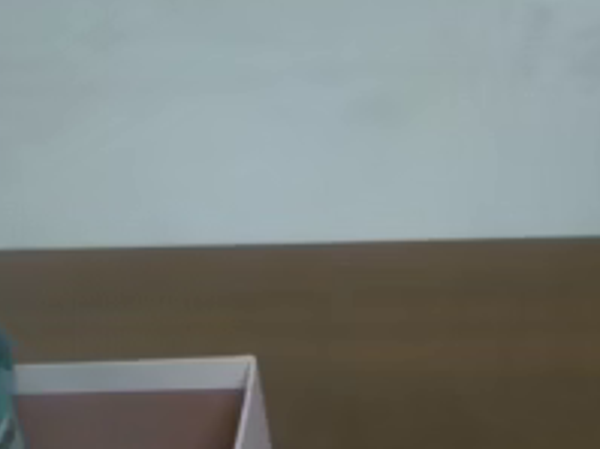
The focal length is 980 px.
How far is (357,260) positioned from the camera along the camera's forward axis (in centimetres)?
66.9

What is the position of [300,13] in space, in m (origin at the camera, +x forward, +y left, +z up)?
(0.626, 0.001, 0.137)

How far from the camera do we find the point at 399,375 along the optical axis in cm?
54.5

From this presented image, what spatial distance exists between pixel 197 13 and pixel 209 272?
17.6 centimetres

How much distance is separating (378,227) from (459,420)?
206 mm

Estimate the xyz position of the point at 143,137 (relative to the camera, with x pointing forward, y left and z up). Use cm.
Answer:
(68.3, 11.1, 6.2)

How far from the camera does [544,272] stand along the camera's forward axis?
24.64 inches

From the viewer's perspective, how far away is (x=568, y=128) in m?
0.633

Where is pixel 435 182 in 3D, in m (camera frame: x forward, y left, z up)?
(0.664, -0.089, 0.029)

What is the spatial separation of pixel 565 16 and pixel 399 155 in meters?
0.137

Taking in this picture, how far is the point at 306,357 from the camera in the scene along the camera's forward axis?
22.45 inches

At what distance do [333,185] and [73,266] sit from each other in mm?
199

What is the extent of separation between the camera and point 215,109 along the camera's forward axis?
2.181 ft

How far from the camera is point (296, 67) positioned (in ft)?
2.108

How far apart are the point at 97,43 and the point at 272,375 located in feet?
0.859

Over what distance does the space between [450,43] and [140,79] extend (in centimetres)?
21.0

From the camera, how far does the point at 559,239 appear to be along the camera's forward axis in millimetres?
659

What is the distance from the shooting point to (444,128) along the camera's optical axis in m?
0.646
